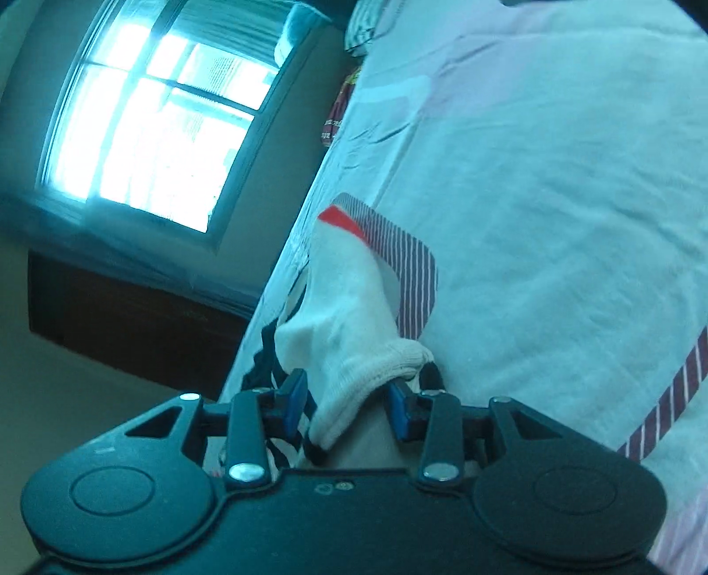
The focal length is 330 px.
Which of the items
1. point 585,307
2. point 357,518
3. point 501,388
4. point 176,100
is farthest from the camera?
point 176,100

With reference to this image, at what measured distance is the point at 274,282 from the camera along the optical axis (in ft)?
1.71

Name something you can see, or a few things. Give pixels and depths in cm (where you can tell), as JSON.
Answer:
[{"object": "patterned bed sheet", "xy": [552, 220], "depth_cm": 11.0}, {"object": "bright window", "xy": [150, 132]}]

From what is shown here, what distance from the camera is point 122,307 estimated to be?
1.90m

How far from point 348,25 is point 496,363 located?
2.00 metres

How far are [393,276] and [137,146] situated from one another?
2.11 metres

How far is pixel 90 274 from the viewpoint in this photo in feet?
5.65

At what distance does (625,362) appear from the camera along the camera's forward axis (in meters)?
0.07

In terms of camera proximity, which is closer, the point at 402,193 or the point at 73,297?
the point at 402,193

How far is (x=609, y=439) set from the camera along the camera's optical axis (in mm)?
69

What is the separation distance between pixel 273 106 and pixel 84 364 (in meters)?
2.35

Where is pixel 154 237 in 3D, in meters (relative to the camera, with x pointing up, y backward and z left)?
(0.396, -1.757, 1.195)

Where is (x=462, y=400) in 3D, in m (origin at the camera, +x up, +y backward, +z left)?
(-0.042, -0.128, -0.048)

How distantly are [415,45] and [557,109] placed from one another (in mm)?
261

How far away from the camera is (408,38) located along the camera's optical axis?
0.984ft

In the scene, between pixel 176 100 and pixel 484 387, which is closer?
pixel 484 387

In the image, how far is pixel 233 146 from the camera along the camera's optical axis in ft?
5.74

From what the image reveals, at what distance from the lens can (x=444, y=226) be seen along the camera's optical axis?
0.571 ft
